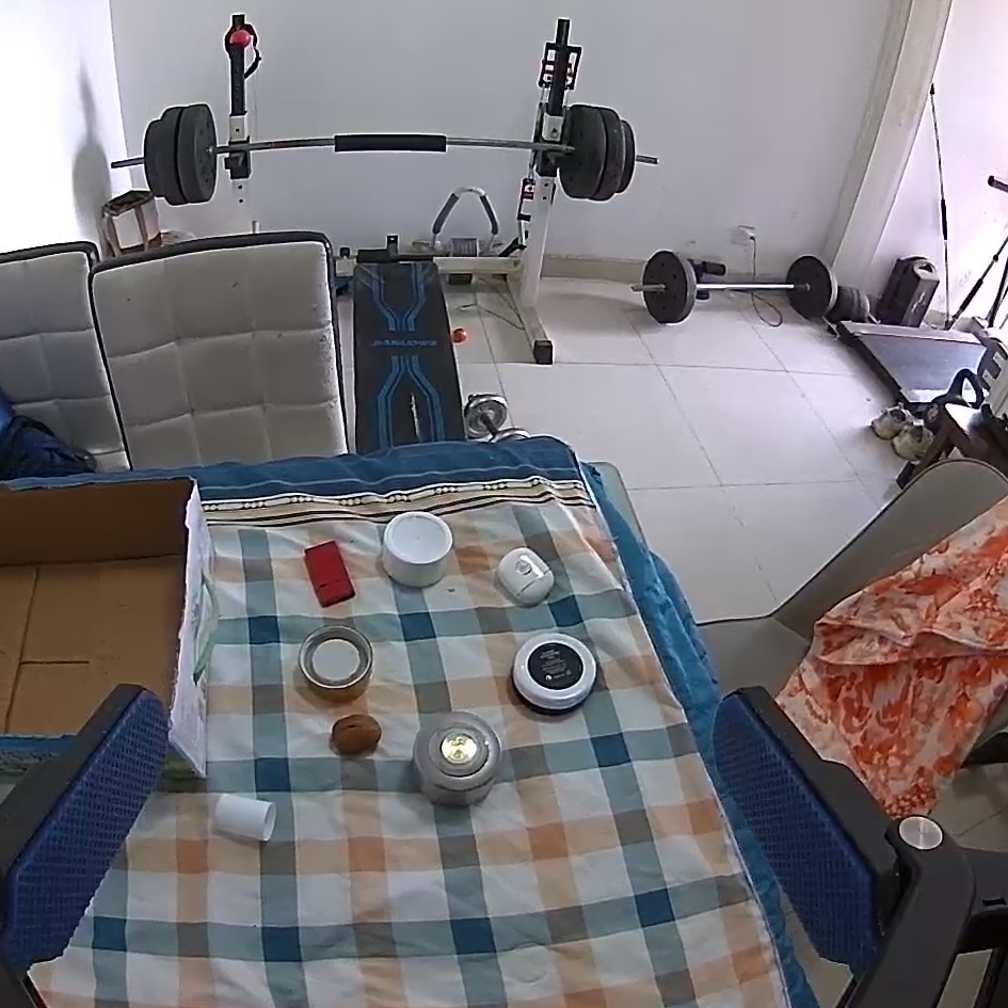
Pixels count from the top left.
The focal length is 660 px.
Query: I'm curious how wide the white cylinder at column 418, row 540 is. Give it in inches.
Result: That'd be about 2.6 inches.
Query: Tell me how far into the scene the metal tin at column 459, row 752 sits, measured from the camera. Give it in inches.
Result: Roughly 19.1 inches from the viewpoint.
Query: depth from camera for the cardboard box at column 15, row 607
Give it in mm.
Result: The cardboard box at column 15, row 607 sits about 582 millimeters away.
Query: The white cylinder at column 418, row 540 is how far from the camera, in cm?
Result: Roughly 64.4 centimeters.
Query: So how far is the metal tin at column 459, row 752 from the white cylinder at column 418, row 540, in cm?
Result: 22.5 centimeters or so.
